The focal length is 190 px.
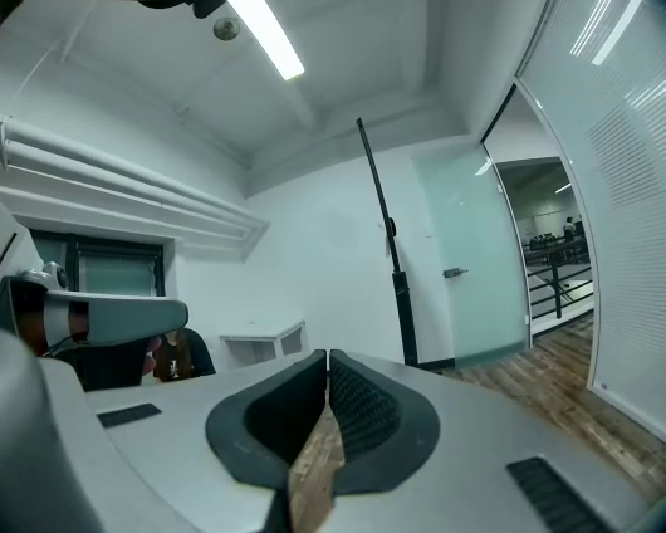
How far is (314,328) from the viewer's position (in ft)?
7.294

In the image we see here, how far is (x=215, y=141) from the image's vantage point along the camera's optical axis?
6.587ft

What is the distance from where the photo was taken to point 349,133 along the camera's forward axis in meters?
2.182

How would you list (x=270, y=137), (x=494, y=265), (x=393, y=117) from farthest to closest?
(x=270, y=137), (x=393, y=117), (x=494, y=265)

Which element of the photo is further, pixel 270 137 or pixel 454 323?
pixel 270 137

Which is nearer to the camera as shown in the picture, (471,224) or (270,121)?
(471,224)

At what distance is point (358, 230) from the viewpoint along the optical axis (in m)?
2.082

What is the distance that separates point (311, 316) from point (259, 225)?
1.368 metres

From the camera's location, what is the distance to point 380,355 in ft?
6.543

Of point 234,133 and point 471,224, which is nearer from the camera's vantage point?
point 471,224

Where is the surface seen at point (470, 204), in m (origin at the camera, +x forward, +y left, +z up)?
(1.703, -1.457, 0.640)

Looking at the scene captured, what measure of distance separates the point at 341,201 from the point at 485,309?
6.494ft

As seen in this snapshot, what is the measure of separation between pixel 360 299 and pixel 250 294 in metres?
1.508

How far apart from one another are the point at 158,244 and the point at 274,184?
1662 millimetres

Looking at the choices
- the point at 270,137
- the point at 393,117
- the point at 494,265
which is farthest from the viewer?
the point at 270,137

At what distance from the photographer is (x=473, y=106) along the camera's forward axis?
145.5cm

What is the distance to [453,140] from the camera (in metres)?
1.762

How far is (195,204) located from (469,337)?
120.62 inches

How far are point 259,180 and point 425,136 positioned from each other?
2348mm

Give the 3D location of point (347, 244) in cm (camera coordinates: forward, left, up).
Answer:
(211.8, -16.3, 24.6)

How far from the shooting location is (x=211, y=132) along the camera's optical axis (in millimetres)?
1937

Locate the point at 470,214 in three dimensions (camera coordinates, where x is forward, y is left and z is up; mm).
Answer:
(1706, -1443, 530)

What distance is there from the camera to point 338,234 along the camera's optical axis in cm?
215.2
